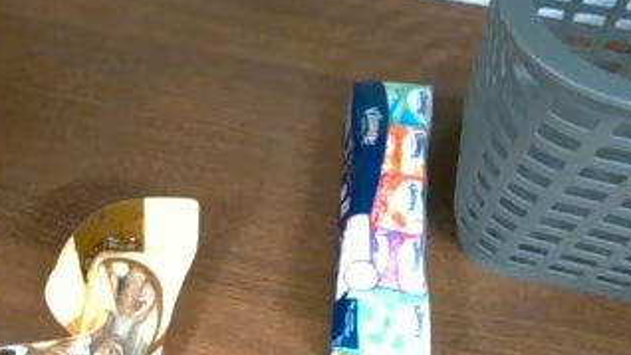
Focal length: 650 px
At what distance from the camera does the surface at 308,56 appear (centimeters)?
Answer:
about 71.1 centimeters
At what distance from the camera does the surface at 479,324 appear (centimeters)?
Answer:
about 55.5 centimeters
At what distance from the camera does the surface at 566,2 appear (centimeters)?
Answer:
about 66.4 centimeters
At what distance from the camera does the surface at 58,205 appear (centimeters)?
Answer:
about 57.9 centimeters
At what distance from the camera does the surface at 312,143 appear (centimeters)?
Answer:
about 64.6 centimeters
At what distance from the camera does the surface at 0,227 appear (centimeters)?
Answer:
about 56.1 centimeters
